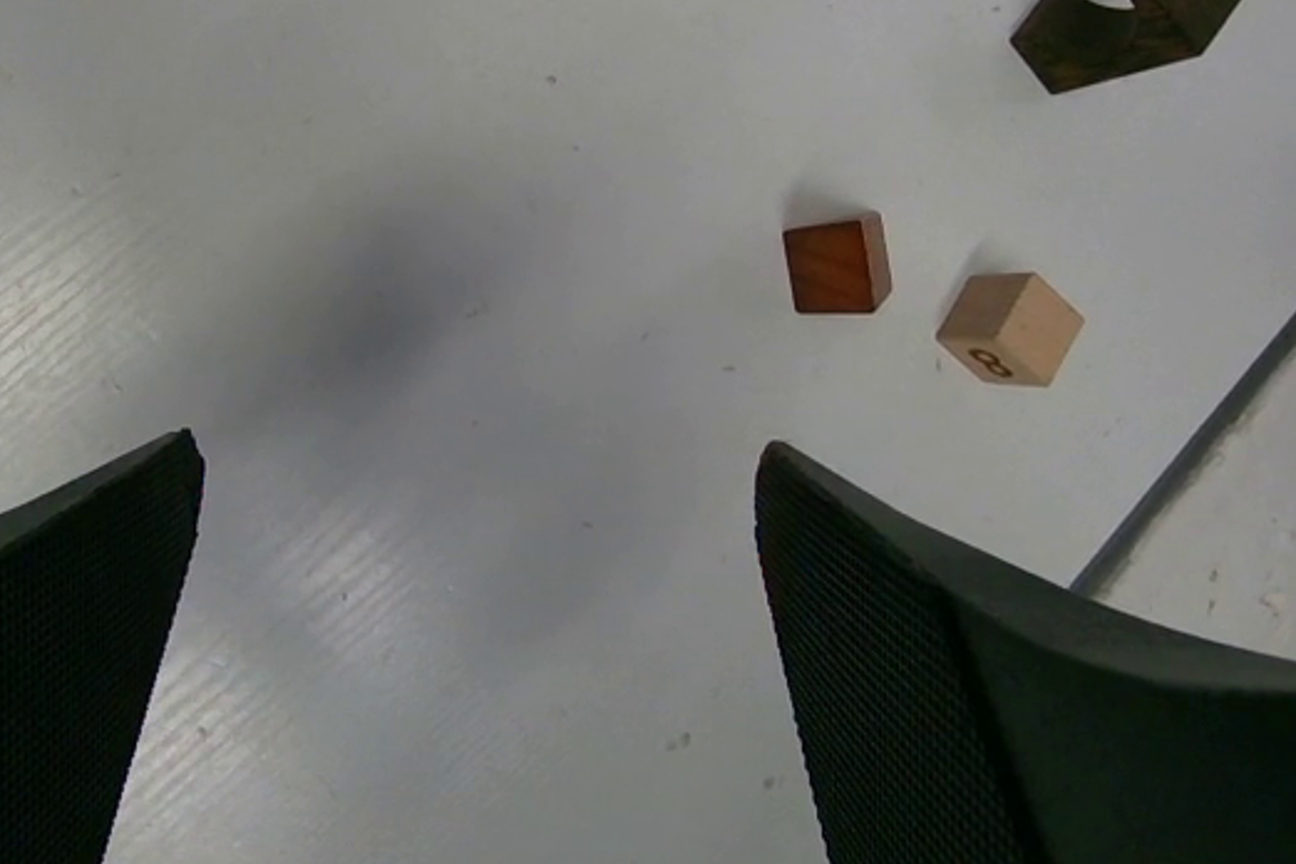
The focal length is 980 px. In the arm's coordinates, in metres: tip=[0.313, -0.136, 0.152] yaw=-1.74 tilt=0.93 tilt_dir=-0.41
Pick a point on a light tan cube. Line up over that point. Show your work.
Light tan cube: pixel (1006, 328)
Going straight down, the gripper lands at: (346, 406)
Offset right in the picture ≈ 0.222 m
Offset up in the picture ≈ 0.026 m
Picture right, in the arm's axes = (cos(yaw), sin(yaw)) = (cos(-1.74), sin(-1.74)) = (-0.168, -0.986)
Picture up, in the arm's axes = (-sin(yaw), cos(yaw)) = (0.986, -0.168)
Move = offset right × picture right + offset up × picture up = 0.222 × (-0.168, -0.986) + 0.026 × (0.986, -0.168) = (-0.012, -0.223) m
New position = tip + move = (0.313, -0.136) + (-0.012, -0.223) = (0.301, -0.359) m
Length of the move = √((-0.012)² + (-0.223)²) = 0.223 m
Lined up already (within 0.02 m)? 0.223 ≥ 0.02, so no
